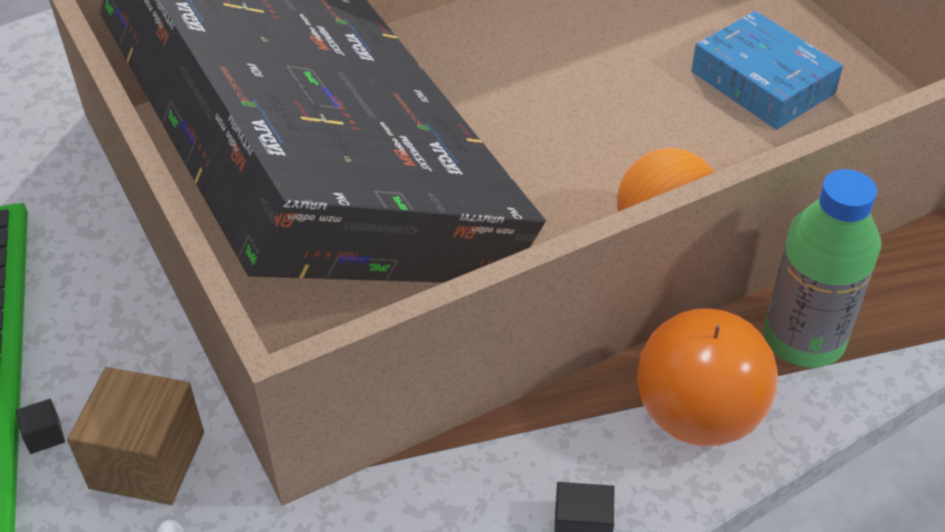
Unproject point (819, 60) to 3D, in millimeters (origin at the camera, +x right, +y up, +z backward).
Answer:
(267, 158, -948)

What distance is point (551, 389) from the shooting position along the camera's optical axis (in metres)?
0.779

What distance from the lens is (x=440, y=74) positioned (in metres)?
0.986

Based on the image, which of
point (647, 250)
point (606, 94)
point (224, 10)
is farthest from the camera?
point (606, 94)

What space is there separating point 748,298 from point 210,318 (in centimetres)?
35.7

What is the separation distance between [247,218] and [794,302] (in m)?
0.334

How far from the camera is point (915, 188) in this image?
84.6cm

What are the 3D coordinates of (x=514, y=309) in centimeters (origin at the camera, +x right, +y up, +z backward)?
(2.4, -2.5, -70.7)

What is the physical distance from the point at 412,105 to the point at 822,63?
0.327 m

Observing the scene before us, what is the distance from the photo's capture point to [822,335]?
0.764 m

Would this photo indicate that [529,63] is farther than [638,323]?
Yes

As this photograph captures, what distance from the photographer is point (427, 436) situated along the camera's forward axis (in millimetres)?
751

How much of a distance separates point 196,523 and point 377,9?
18.75 inches

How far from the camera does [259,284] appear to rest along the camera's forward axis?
837 mm

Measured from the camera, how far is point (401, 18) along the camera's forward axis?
103.6 cm

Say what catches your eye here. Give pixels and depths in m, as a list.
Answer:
- bottle (824, 273): 0.725 m
- box (766, 69): 0.942 m

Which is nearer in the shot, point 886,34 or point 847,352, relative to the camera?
point 847,352

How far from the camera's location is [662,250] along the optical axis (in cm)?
74.1
